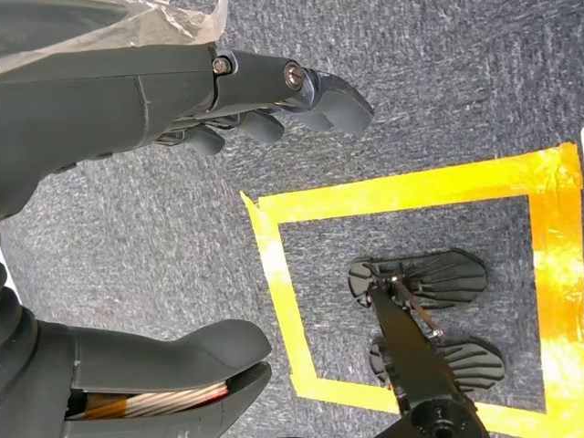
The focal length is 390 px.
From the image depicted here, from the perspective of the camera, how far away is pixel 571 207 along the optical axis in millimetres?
582

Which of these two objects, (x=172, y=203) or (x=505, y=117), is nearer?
(x=505, y=117)

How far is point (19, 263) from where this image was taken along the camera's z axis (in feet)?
4.63

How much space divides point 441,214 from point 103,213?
88.8cm

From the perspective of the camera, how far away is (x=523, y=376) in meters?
0.69

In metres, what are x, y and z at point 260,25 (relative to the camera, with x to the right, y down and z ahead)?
(-0.058, -0.347, 0.702)

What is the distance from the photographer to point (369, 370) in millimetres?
839

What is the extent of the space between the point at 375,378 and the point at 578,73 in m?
0.64

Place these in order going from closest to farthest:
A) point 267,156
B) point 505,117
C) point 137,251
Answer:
point 505,117 → point 267,156 → point 137,251

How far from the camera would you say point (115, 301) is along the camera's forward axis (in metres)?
1.19

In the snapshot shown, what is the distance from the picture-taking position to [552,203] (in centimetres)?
59.0

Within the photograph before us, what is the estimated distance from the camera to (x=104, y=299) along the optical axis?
1220 millimetres

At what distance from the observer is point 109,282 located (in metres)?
1.17

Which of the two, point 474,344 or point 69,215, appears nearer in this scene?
point 474,344

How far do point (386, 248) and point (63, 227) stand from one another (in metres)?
1.01

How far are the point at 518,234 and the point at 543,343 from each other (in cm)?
19.3

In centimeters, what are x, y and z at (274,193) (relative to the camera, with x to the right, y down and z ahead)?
(-3.8, -5.1, 80.2)

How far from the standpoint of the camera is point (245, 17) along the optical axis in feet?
2.34

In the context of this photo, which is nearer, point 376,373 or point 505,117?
point 505,117

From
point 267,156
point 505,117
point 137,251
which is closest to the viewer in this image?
point 505,117

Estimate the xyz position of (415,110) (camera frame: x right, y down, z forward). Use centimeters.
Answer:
(19.3, -17.0, 63.1)

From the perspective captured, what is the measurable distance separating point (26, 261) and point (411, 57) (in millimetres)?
1452

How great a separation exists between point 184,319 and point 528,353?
2.608 feet
